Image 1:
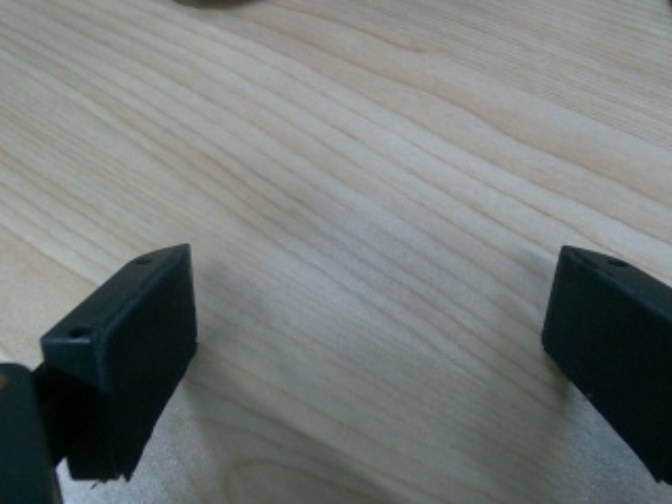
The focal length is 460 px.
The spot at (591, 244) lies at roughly 4.5 inches from the camera.
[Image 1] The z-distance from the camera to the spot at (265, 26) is 6.1 inches.
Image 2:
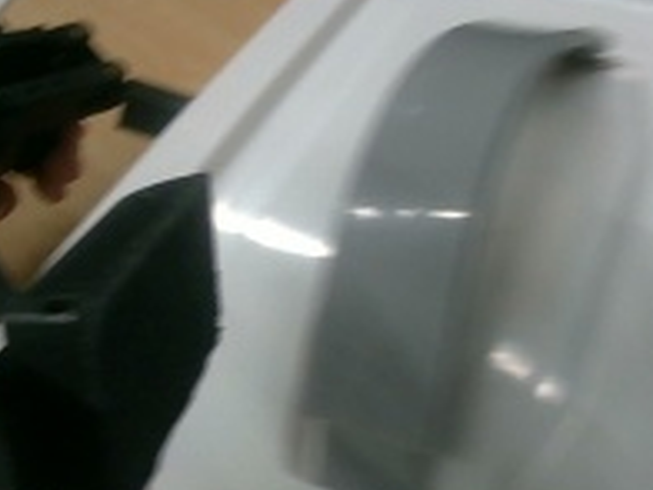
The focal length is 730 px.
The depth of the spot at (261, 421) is 6.7 inches.
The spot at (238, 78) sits 8.3 inches from the camera.
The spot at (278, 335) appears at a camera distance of 7.1 inches.
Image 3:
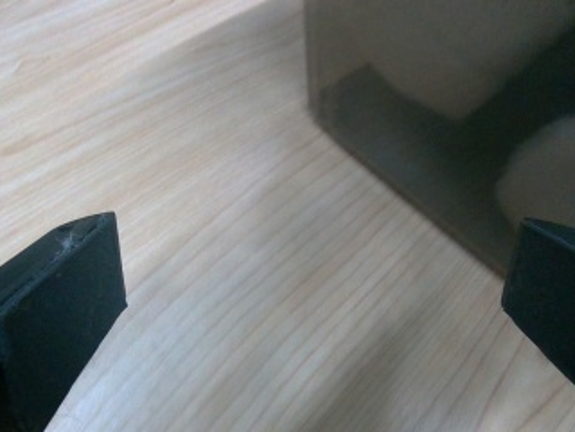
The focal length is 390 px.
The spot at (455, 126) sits 4.8 inches from the camera.
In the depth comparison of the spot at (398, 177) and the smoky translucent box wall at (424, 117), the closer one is the smoky translucent box wall at (424, 117).
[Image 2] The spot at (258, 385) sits 6.9 inches from the camera.
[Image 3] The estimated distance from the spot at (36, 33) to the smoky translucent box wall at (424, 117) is 9.4 inches.
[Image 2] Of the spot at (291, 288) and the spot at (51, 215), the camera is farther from the spot at (51, 215).
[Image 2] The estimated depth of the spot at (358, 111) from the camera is 7.9 inches.
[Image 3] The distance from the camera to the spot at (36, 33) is 9.2 inches.
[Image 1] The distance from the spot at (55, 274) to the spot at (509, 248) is 4.4 inches.
